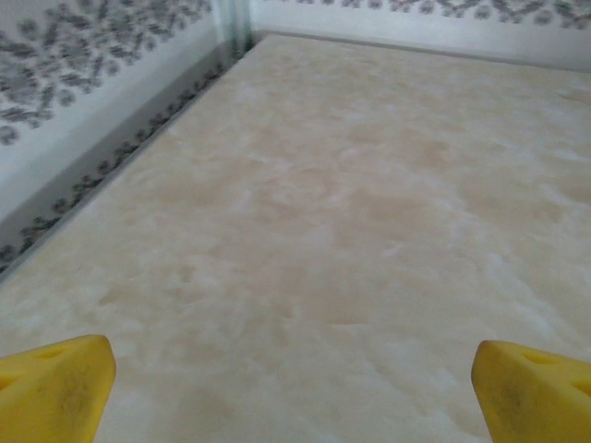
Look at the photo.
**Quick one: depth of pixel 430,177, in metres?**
I'd say 0.29 metres.

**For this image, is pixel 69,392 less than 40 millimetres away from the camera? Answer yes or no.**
no

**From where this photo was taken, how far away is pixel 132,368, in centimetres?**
Somewhere near 20 centimetres.

